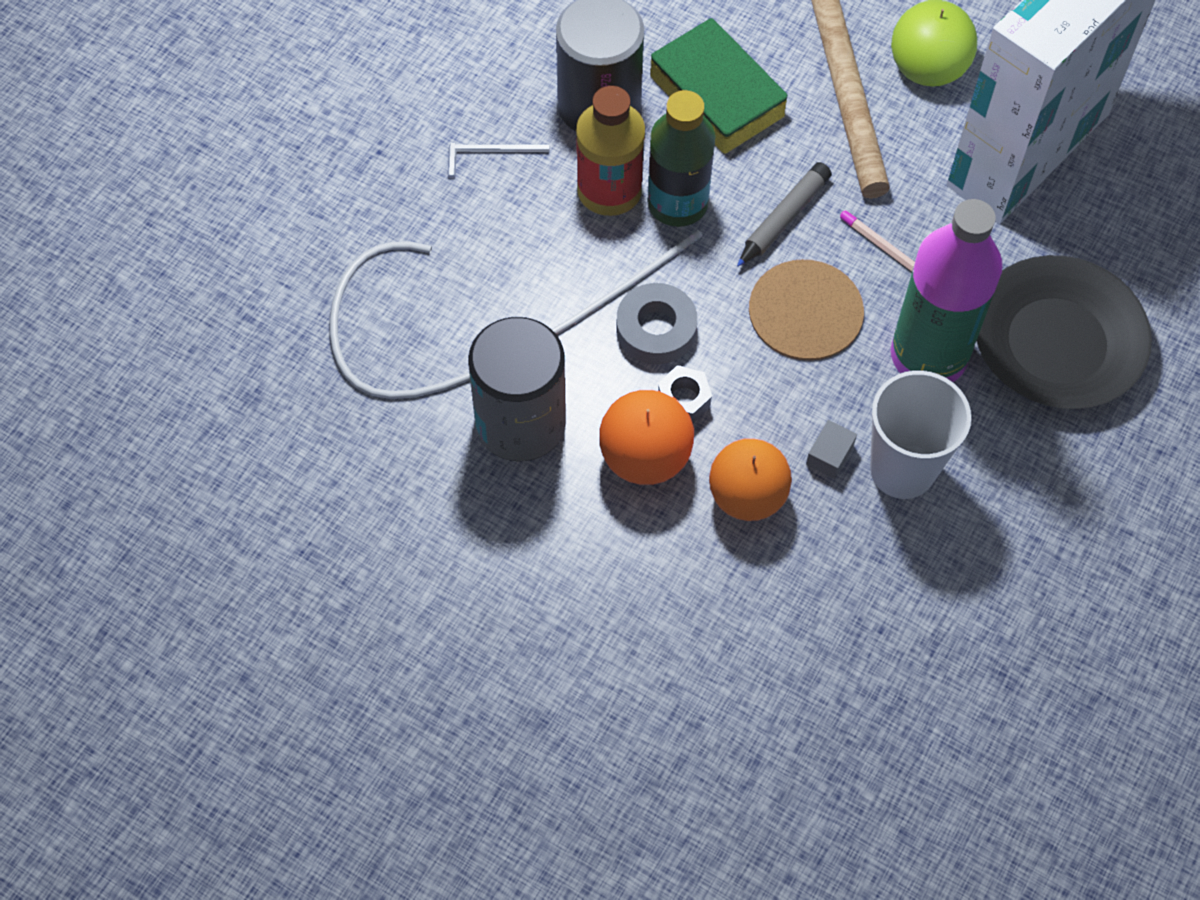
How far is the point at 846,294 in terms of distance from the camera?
5.184 feet

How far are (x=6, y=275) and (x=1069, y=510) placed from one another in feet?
2.944

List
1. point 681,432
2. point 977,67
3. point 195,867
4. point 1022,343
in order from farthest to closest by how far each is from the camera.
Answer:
point 977,67 > point 1022,343 > point 681,432 > point 195,867

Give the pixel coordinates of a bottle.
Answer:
(610, 153)

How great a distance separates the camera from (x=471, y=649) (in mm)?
1441

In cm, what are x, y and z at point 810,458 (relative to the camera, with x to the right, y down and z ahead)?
(16.7, 0.7, 150.1)

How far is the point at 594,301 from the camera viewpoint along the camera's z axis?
1580 millimetres

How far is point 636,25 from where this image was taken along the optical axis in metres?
1.572

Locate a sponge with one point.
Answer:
(720, 82)

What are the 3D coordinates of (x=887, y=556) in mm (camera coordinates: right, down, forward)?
(225, 83, 1478)

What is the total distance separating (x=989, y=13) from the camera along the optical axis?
1720 mm

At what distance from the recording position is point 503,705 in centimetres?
142.1

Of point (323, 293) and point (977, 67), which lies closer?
point (323, 293)

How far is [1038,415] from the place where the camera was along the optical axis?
1.535 m

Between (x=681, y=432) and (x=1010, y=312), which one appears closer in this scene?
(x=681, y=432)

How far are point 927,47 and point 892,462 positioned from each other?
16.06 inches

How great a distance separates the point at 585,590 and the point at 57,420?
1.483ft

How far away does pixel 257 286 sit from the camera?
62.38 inches

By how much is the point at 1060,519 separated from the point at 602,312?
40.8 centimetres
